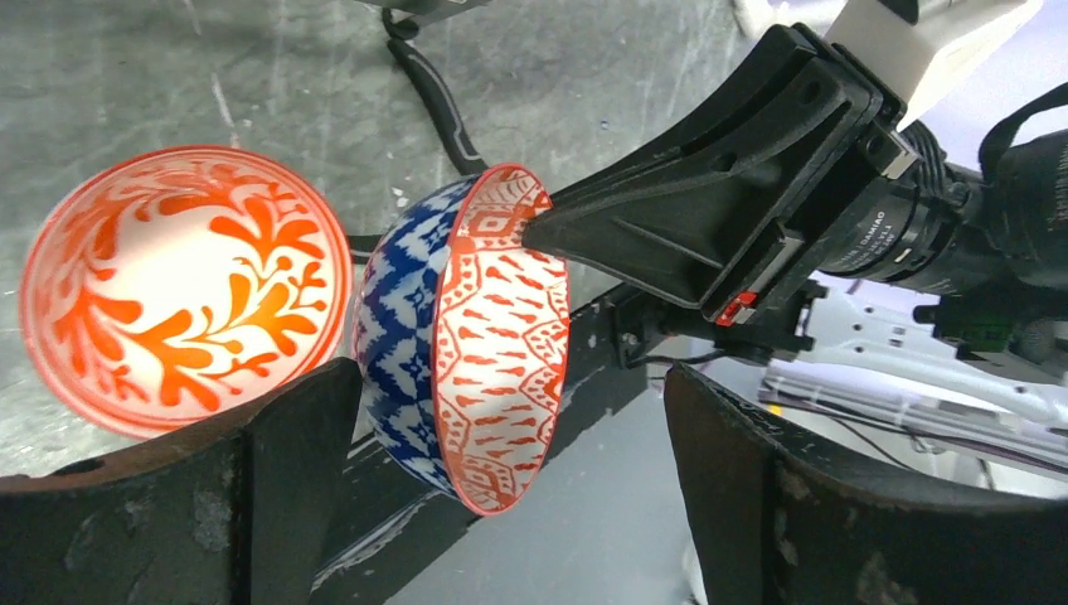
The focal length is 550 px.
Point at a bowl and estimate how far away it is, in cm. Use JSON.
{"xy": [461, 301], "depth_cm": 21.5}
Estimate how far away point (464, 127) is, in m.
0.35
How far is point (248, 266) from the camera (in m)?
0.25
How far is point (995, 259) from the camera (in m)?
0.22
